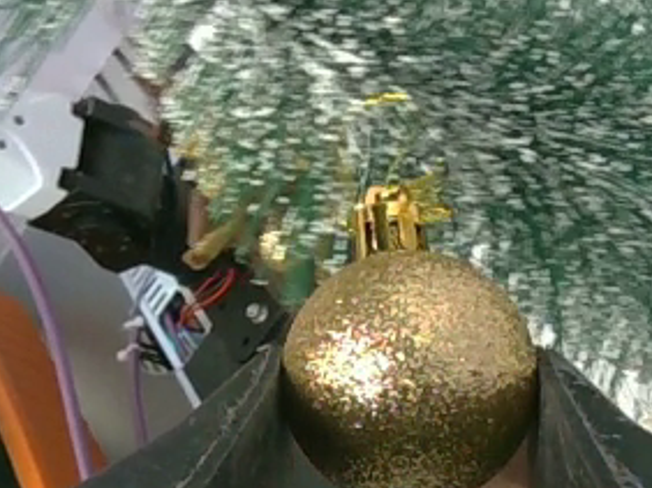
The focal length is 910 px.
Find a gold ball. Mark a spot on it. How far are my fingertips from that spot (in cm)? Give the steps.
Where the fingertips would meet: at (405, 368), depth ~ 14.9 cm
Gold ball: at (410, 355), depth ~ 12.0 cm
Forward = object depth - fingertip depth = 12.0 - 14.9 = -2.9 cm
Right of the fingertips ~ 0.1 cm
Down from the fingertips ~ -0.6 cm
Total distance = sqrt(forward**2 + right**2 + down**2) = sqrt((-2.9)**2 + 0.1**2 + (-0.6)**2) = 3.0 cm
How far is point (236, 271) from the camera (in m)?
0.623
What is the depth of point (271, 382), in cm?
12.4
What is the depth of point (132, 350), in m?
0.671
